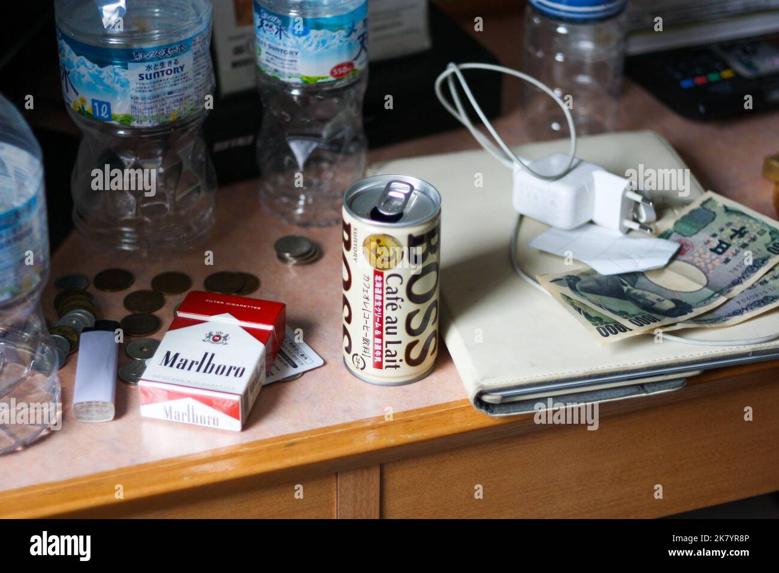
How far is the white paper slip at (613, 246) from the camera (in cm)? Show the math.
Edges: (536, 237), (667, 263)
Real span: about 12.7 cm
Span in the image = sqrt((667 - 536)^2 + (263 - 237)^2) = 134 px
Focal length: about 870 px
Depth = focal length * real span / span in the image = 870 * 12.7 / 134 = 82.5 cm
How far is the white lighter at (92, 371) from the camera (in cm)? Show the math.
Edges: (99, 320), (92, 423)
Real span: about 8.2 cm
Span in the image = sqrt((99 - 92)^2 + (423 - 320)^2) = 103 px
Depth = focal length * real span / span in the image = 870 * 8.2 / 103 = 69.3 cm
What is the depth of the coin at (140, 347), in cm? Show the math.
Edges: (125, 347), (157, 347)
Real span: about 2.7 cm
Span in the image = 157 - 125 = 32 px
Depth = focal length * real span / span in the image = 870 * 2.7 / 32 = 73.4 cm
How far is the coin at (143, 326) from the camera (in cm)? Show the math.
Edges: (120, 324), (161, 324)
Real span: about 3.6 cm
Span in the image = 161 - 120 = 41 px
Depth = focal length * real span / span in the image = 870 * 3.6 / 41 = 76.4 cm
